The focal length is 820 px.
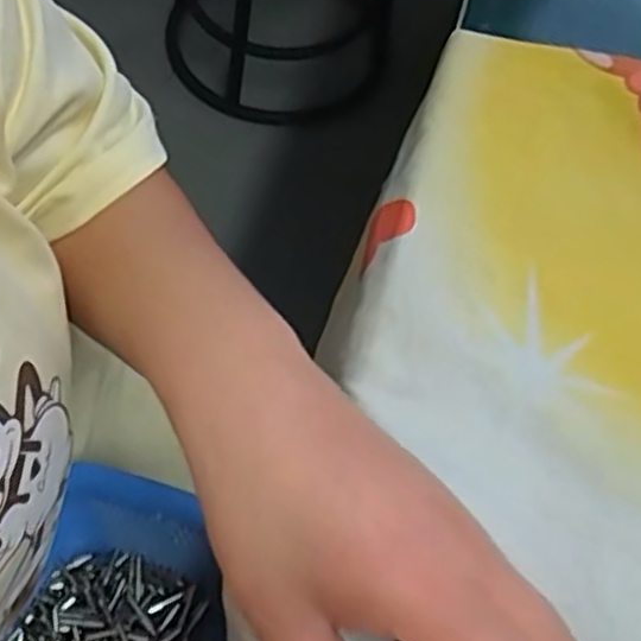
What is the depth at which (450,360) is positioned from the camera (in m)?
0.320

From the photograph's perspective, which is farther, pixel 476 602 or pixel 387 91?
pixel 387 91

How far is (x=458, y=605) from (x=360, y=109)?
1342 millimetres

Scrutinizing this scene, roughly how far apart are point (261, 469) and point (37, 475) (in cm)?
9.3

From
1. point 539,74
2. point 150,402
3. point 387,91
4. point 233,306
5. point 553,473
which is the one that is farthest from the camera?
point 387,91

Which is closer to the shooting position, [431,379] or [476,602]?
[476,602]

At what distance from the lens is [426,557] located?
0.717 ft

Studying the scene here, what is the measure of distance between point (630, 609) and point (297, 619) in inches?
4.83

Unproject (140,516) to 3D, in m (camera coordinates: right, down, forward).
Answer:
(-0.089, 0.097, 0.405)

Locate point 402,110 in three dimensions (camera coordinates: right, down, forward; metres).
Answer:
(0.143, -0.371, 1.453)

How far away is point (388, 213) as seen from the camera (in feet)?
1.208

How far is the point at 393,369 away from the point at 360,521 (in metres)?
0.106

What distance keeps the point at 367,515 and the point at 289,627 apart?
0.137 feet

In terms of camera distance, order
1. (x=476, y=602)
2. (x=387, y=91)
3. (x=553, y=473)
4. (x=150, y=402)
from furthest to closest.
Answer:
(x=387, y=91)
(x=150, y=402)
(x=553, y=473)
(x=476, y=602)

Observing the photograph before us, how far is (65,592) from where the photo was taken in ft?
1.382

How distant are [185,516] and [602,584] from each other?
7.11 inches

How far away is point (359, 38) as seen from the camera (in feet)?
4.988

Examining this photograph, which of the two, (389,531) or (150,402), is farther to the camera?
(150,402)

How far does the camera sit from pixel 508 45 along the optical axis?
400mm

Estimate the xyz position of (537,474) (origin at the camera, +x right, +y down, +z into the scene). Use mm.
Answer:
(75, 53, 308)

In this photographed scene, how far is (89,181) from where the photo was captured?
0.317 meters

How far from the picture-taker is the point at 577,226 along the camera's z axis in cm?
36.7

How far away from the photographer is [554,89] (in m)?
0.392
